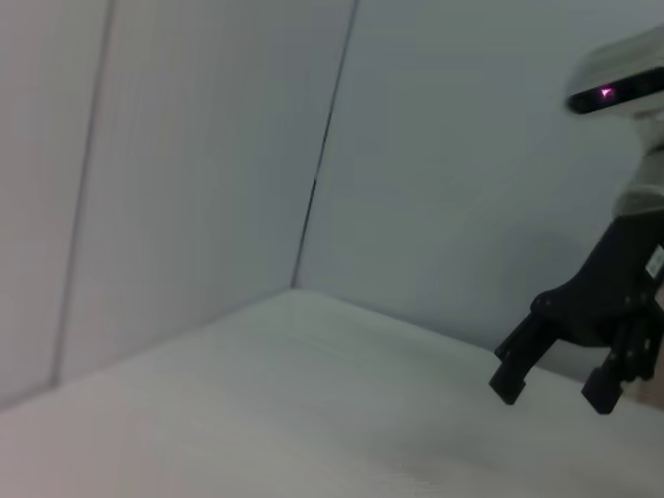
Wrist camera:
> Can you tell how far the point at (117,489) is from the camera?
Approximately 495 millimetres
> If I drew a straight line from the point at (476,220) to the point at (572,461), how long would it be?
Approximately 285 millimetres
> Distance of the point at (537,234) relative to the point at (124,259)?
Approximately 421 millimetres
> distance from camera to the point at (476,220)?
Approximately 857 millimetres
> The point at (183,475) closer than 700 millimetres to the lens? (Y/N)
Y
